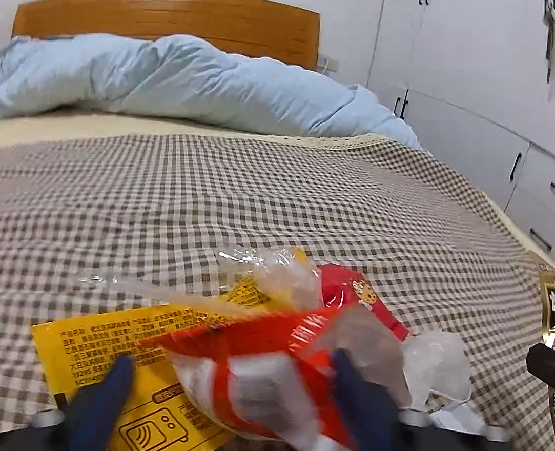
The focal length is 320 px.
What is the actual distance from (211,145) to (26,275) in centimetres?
41.8

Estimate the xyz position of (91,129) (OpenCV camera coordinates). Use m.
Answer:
(-0.405, -0.234, 0.604)

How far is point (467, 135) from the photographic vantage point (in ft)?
4.111

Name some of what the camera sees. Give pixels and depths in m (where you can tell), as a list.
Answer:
- brown-and-cream checked bedspread (80, 216): 0.272 m
- rumpled pale blue quilt (172, 79): 0.663 m
- wooden headboard (167, 16): 1.361 m
- flat yellow foil sachet (137, 392)
- crumpled red-and-white plastic snack bag (264, 391): 0.093 m
- small glossy red biscuit packet (357, 296)

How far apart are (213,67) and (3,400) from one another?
734mm

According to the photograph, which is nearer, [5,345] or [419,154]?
[5,345]

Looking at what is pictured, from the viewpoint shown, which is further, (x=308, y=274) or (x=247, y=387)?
(x=308, y=274)

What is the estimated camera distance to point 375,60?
73.75 inches

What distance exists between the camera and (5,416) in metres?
0.089

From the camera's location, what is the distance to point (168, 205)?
1.045 feet

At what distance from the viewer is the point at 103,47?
71.8 cm

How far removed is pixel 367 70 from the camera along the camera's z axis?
1.940 m

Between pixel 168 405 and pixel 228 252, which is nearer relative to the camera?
pixel 168 405

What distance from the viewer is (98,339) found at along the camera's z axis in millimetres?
103

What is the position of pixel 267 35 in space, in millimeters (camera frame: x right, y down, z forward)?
(-13, -1103, 1584)

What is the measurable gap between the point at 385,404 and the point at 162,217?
275 millimetres

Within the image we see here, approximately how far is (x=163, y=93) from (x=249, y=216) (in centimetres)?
51.8

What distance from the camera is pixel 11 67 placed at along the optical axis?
704 millimetres
